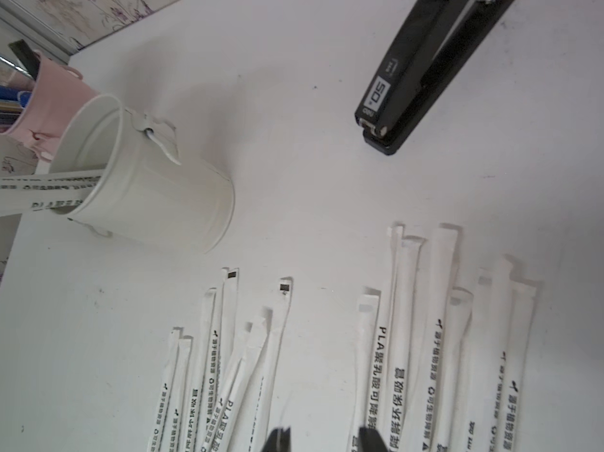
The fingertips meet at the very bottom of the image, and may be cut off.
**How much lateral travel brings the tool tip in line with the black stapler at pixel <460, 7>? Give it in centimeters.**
9 cm right

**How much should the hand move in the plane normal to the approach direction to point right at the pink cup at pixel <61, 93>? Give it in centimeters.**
28 cm left, 8 cm up

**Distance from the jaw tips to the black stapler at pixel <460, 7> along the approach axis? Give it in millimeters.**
Approximately 192 mm

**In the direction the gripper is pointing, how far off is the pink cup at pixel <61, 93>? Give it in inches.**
Approximately 12 in

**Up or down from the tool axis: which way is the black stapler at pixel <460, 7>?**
Up

